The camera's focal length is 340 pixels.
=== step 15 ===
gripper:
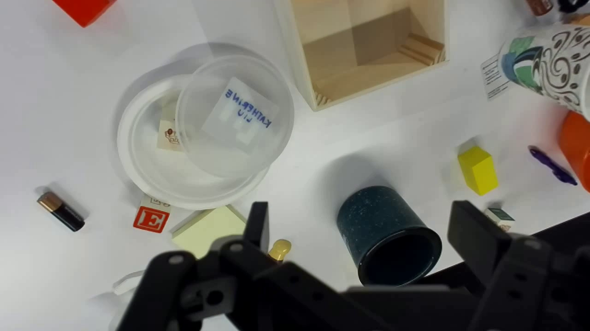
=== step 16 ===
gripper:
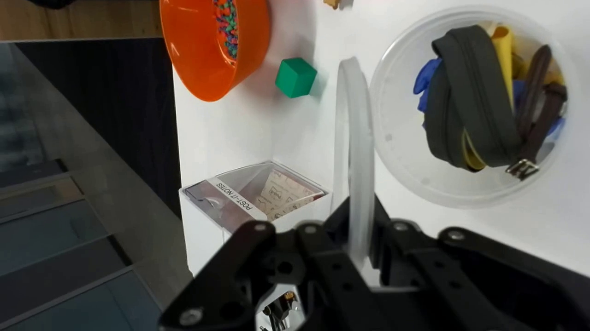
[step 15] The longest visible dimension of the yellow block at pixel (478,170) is 6.8 cm.
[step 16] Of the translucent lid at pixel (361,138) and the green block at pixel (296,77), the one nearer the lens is the translucent lid.
